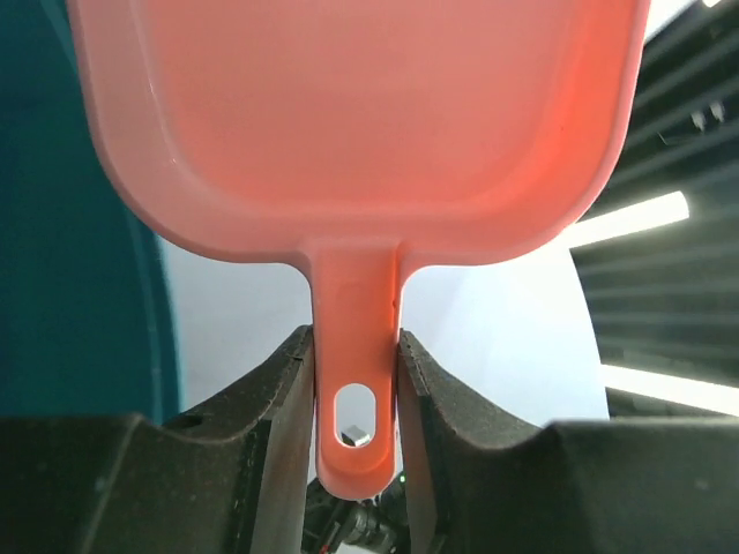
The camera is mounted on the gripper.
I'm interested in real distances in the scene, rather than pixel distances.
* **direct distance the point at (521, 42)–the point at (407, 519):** 4.9 in.
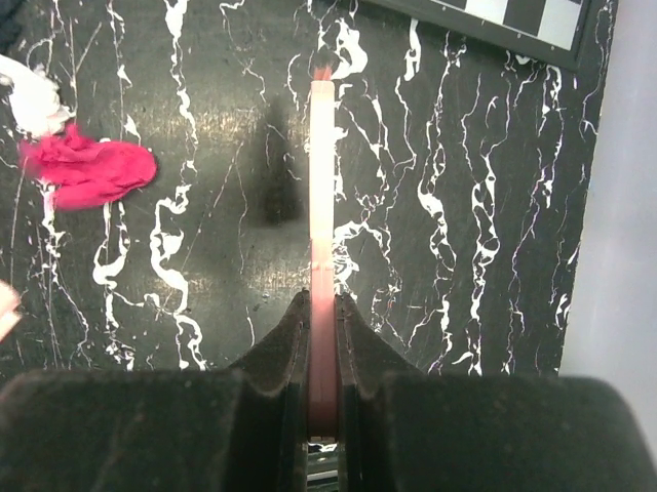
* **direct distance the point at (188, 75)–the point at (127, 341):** 7.9 in.
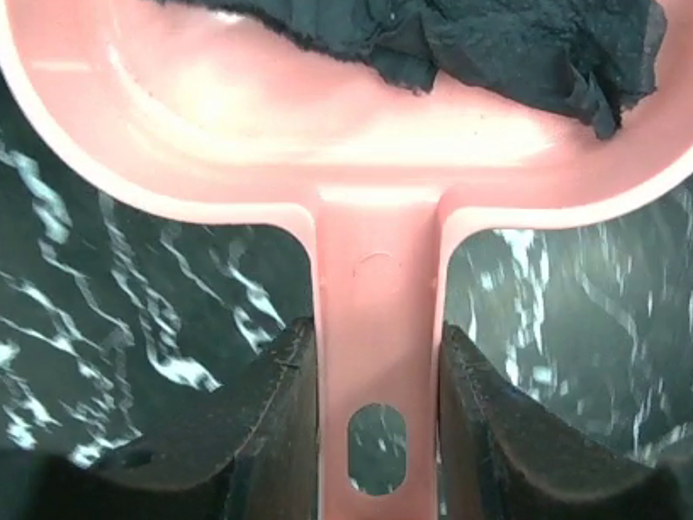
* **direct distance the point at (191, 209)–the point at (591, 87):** 3.4 in.
